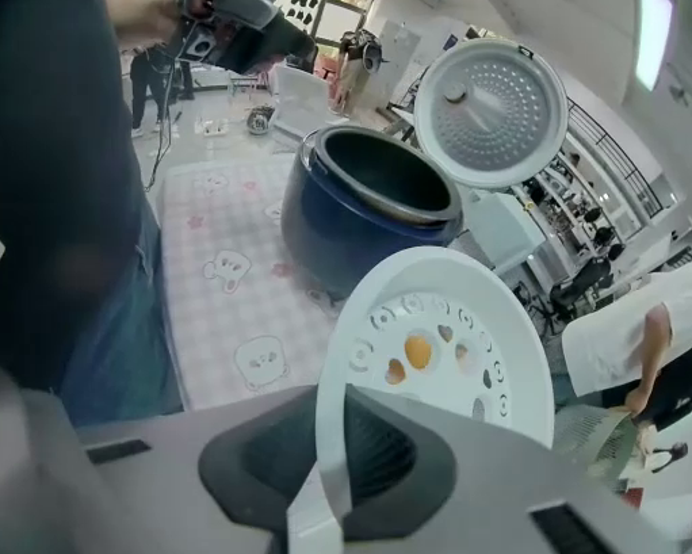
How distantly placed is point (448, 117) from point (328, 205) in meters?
0.312

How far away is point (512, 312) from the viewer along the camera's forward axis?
6.16 inches

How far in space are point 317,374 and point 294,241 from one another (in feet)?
0.718

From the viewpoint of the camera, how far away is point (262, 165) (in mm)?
529

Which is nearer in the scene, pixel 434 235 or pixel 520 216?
pixel 434 235

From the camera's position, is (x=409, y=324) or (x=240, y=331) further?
(x=240, y=331)

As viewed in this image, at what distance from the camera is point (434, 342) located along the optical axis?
0.490 feet

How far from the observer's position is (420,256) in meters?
0.146

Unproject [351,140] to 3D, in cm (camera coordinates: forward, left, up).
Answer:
(32.2, -1.1, 23.8)

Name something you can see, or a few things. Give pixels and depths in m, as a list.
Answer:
- tray [447, 348]: 0.150 m

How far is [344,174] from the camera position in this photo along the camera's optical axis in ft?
0.725

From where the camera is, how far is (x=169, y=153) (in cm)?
150.0

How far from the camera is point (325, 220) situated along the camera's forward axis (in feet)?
0.784

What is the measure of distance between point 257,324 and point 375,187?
34.2 cm

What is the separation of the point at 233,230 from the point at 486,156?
505 millimetres

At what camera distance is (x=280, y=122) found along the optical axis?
142.3cm

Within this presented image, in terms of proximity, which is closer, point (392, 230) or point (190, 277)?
point (392, 230)

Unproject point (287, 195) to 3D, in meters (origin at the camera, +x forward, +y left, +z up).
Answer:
(0.287, 0.086, 0.122)
